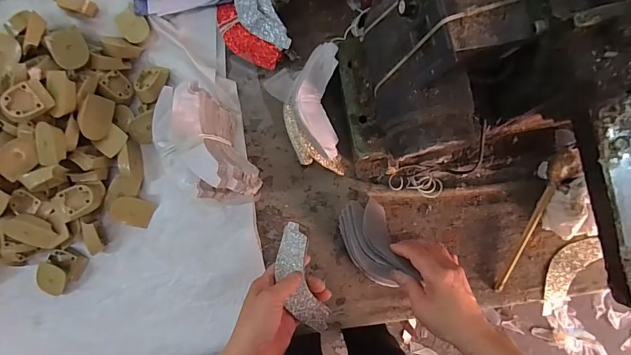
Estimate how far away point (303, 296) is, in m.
0.418
